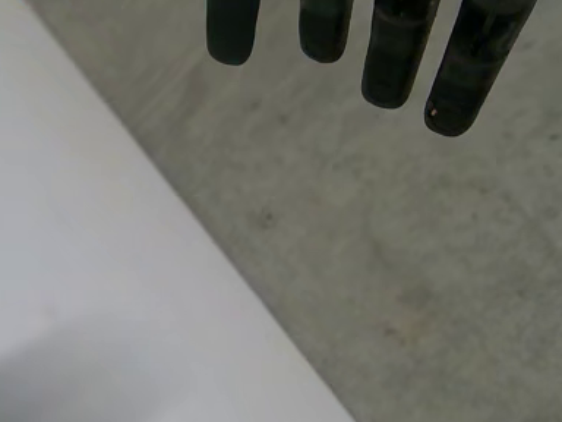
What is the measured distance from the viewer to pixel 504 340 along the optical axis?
666mm

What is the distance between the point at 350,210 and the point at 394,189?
5.5cm

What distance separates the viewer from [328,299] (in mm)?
717

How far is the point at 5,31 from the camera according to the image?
0.68 m

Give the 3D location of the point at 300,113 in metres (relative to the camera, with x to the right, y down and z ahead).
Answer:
(0.021, -0.113, 0.699)

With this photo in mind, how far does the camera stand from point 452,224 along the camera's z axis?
26.27 inches

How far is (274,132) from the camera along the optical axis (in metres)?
0.71

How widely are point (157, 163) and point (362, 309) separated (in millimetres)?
322

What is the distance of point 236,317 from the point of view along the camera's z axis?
0.68 metres

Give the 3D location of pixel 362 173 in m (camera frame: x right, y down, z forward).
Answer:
(0.092, -0.042, 0.688)

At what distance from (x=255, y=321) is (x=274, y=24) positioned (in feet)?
1.16

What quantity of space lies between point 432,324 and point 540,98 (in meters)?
0.27

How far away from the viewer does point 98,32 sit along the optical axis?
0.76 m

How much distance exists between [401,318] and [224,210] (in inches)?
9.99

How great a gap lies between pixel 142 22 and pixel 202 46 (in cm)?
8.9

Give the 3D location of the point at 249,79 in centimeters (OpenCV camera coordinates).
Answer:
(-4.0, -15.7, 71.1)

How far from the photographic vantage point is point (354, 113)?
2.238 feet

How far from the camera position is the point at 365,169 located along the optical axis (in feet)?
2.25
